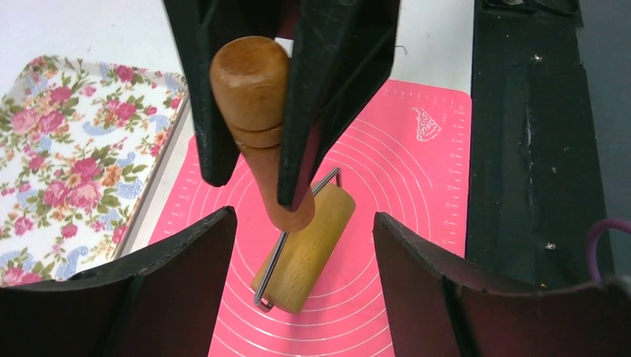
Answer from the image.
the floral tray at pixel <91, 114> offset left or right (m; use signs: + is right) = -0.26
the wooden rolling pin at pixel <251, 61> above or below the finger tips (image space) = above
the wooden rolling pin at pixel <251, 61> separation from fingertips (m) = 0.07
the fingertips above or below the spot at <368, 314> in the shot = above
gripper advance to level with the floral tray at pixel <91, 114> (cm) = 22
